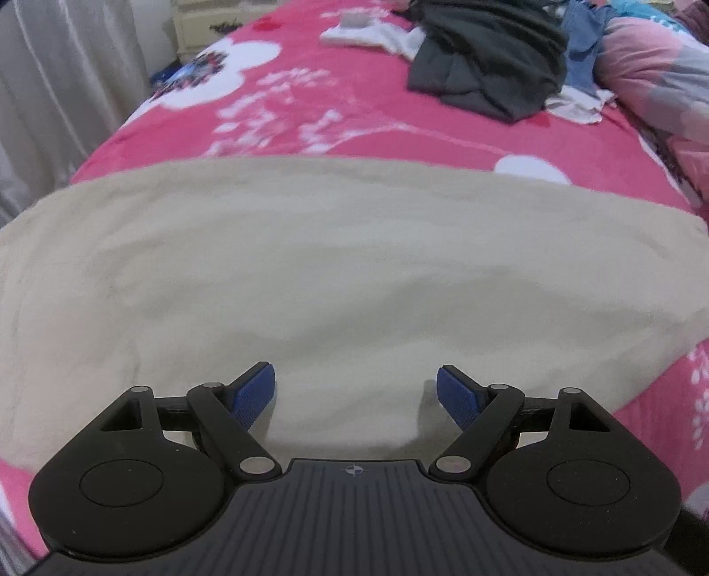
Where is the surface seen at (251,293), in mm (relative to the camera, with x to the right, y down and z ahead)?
(-60, 1, 188)

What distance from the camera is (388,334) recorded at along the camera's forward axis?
0.604 feet

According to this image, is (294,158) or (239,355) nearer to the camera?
(239,355)

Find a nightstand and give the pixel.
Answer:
[208, 17]

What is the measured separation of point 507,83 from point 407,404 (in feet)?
1.347

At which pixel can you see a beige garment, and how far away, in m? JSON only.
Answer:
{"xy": [336, 275], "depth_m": 0.195}

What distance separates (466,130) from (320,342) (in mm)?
269

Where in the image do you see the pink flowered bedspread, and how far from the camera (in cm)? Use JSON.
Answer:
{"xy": [354, 129], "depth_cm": 28.2}

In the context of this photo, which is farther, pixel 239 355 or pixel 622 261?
pixel 622 261

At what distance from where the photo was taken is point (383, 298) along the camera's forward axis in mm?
189

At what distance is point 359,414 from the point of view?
0.168m

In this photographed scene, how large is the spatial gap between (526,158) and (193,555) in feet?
1.242

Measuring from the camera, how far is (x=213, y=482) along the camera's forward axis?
0.178 ft

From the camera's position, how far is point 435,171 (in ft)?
0.795

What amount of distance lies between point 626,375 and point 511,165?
221mm

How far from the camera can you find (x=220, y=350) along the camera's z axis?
0.176 metres

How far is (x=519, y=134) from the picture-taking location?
317 mm

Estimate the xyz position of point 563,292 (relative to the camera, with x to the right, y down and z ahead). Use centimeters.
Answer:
(14.4, 0.0, 19.9)

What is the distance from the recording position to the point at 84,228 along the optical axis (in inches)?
7.10

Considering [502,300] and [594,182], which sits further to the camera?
[594,182]
